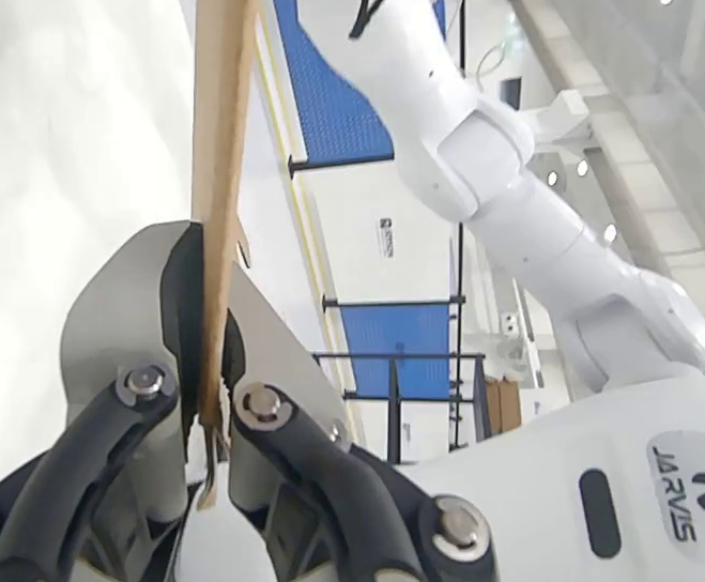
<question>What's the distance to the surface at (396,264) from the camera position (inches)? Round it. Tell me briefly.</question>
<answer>The surface at (396,264) sits 158 inches from the camera.</answer>
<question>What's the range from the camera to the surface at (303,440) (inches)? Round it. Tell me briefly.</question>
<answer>The surface at (303,440) sits 3 inches from the camera.</answer>
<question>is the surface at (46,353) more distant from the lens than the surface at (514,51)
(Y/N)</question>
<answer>N</answer>
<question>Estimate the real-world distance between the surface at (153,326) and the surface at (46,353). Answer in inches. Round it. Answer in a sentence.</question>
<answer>In the real scene, the surface at (153,326) and the surface at (46,353) are separated by 12 inches, point to point.</answer>
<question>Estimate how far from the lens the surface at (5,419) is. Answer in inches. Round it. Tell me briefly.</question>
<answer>The depth of the surface at (5,419) is 12 inches.</answer>
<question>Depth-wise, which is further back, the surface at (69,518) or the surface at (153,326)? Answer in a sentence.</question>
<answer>When the surface at (69,518) and the surface at (153,326) are compared by camera distance, the farther is the surface at (153,326).</answer>
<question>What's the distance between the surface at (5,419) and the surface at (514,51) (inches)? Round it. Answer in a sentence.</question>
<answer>As the crow flies, the surface at (5,419) to the surface at (514,51) is 260 inches.</answer>
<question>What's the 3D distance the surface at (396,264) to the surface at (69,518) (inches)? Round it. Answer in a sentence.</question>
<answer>The 3D distance between the surface at (396,264) and the surface at (69,518) comes to 156 inches.</answer>
